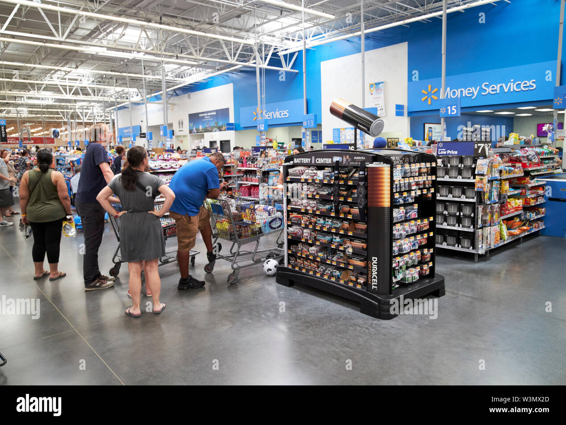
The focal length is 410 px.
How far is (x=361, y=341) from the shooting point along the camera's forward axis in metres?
3.61

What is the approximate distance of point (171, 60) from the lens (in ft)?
54.1

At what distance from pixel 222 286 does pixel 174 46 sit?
17368 mm

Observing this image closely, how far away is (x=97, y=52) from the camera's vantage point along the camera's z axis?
16590 millimetres

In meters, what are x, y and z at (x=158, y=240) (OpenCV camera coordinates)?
(-1.26, 0.28, 4.19)

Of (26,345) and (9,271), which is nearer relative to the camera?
(26,345)

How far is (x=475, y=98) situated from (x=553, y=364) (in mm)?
11147

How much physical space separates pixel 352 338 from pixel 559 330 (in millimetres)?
1886

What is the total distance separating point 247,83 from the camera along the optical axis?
2167 cm

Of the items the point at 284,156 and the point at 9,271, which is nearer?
the point at 9,271

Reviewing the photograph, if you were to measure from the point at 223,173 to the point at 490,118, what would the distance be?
11.1 meters

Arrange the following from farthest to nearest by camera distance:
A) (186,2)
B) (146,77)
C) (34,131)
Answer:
(34,131) → (146,77) → (186,2)

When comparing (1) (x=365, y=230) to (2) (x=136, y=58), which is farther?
(2) (x=136, y=58)

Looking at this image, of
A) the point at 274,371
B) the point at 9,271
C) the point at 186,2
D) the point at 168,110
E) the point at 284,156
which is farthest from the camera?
the point at 168,110

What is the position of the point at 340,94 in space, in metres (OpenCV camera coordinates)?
(2.28, -4.68, 16.53)

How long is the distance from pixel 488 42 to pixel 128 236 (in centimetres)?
1232

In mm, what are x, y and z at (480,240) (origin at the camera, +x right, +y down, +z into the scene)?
(2921, 410, 6130)

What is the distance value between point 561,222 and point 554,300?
12.7 ft

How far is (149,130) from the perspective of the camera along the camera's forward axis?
104 feet

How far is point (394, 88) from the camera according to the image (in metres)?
14.8

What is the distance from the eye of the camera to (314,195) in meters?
4.75

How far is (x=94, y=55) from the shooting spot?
63.8 feet

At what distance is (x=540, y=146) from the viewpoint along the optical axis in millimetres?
8987
